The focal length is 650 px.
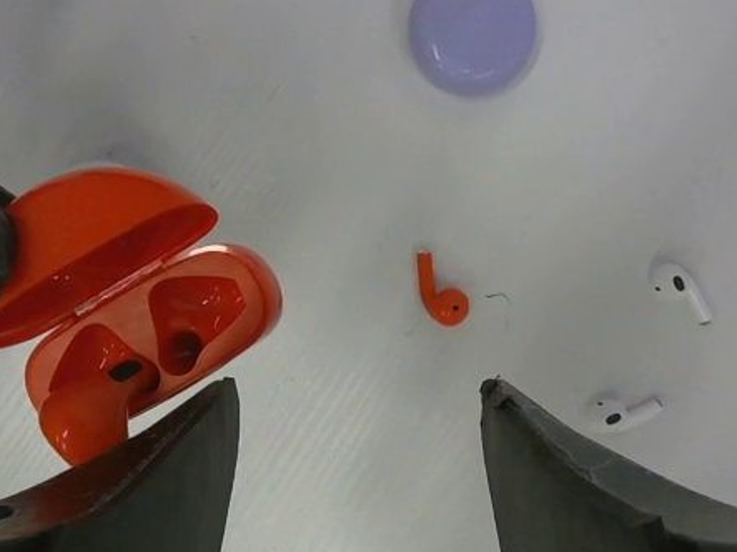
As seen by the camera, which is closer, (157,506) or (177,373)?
(157,506)

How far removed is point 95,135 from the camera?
26.3 centimetres

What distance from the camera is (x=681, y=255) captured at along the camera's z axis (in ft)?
0.884

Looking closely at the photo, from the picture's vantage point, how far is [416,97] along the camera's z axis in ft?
0.873

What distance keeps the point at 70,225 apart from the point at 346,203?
0.565 feet

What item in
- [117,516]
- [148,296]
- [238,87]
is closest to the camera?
[117,516]

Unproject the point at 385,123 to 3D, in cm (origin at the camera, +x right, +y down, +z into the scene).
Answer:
(0.7, -6.1, 26.6)

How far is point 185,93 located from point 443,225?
4.57 inches

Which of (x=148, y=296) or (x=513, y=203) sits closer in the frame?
(x=148, y=296)

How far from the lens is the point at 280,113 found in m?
0.265

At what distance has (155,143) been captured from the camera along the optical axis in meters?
0.264

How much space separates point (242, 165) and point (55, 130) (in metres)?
0.076

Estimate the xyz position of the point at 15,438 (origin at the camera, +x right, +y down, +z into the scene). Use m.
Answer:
(-0.146, 0.067, 0.263)

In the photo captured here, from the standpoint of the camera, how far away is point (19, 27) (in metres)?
0.262

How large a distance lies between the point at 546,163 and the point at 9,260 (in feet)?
0.711

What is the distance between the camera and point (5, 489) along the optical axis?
0.262m

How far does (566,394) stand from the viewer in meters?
0.268

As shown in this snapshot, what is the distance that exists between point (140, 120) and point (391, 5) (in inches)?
4.35

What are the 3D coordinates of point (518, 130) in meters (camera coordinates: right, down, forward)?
(0.061, -0.059, 0.267)

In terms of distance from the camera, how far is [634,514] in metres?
0.072

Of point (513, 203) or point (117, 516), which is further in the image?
point (513, 203)

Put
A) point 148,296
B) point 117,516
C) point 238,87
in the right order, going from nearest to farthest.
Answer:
point 117,516 < point 148,296 < point 238,87

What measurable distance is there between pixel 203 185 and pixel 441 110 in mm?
100
